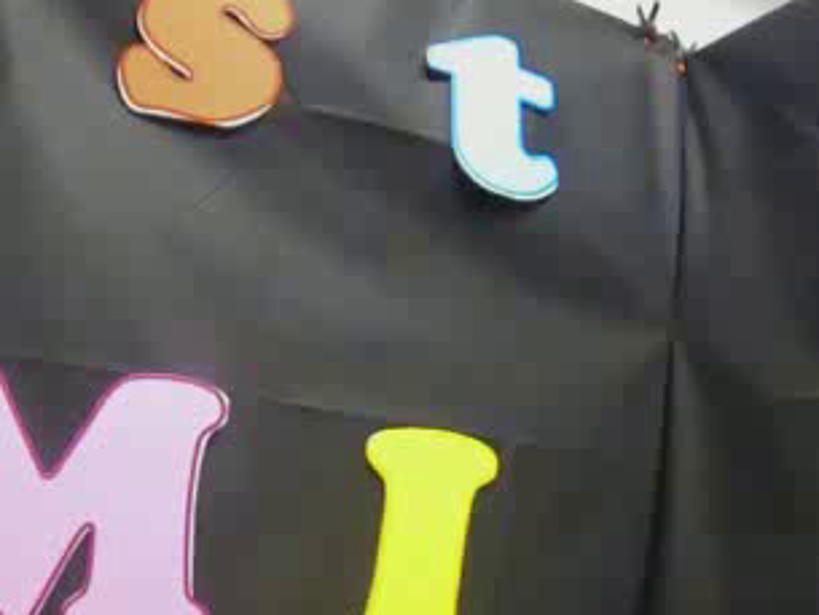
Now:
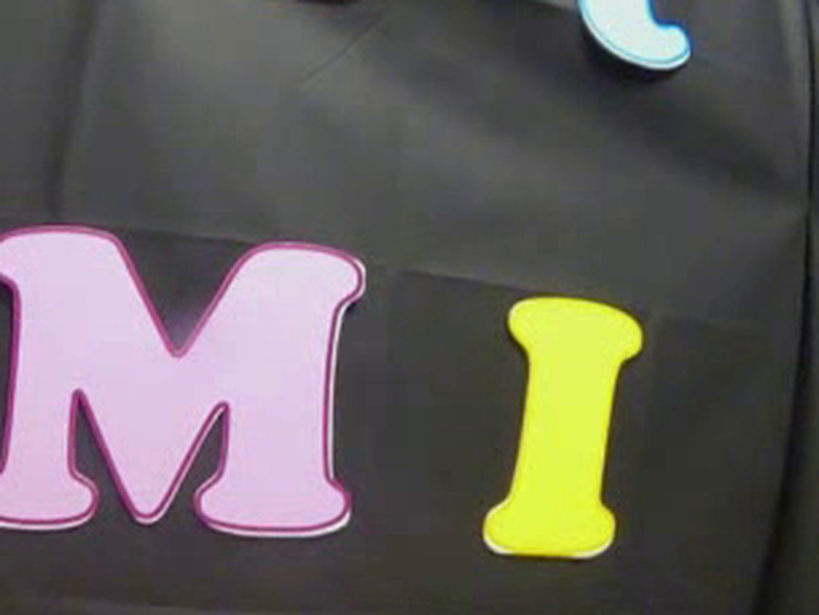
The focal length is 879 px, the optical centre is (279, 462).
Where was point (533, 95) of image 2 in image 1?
[403, 227]
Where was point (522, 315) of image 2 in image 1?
[380, 445]
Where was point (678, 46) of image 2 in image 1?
[546, 177]
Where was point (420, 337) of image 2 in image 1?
[280, 466]
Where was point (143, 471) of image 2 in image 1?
[13, 584]
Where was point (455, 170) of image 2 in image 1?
[319, 301]
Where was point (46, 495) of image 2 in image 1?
out of view
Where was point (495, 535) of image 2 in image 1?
out of view
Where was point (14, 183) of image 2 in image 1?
out of view
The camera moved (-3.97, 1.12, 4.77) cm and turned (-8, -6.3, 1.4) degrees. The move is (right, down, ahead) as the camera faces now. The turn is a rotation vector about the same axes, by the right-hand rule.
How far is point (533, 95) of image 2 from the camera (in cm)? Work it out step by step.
Match in image 1: (403, 227)
Lens distortion: too large to triangulate
Estimated depth: about 82.2 cm
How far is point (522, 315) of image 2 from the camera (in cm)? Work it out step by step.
Match in image 1: (380, 445)
Lens distortion: too large to triangulate
Estimated depth: about 83.7 cm
